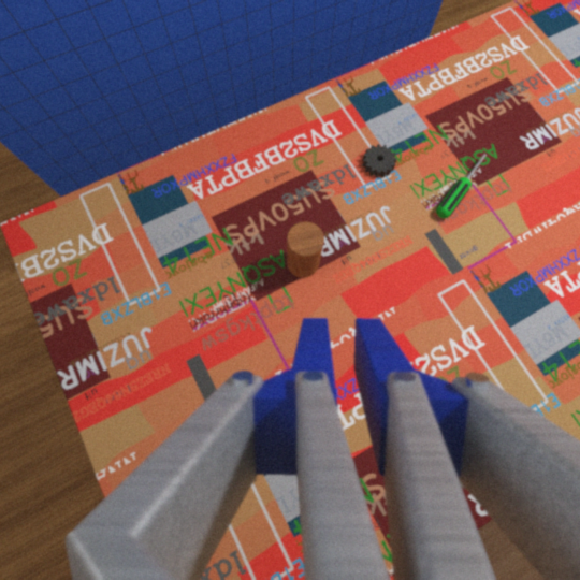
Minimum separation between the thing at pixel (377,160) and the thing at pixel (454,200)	8.0 cm
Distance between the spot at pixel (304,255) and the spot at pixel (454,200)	23.7 cm
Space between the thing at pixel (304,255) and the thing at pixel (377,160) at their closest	14.2 cm
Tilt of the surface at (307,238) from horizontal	0°
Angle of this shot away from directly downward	16°
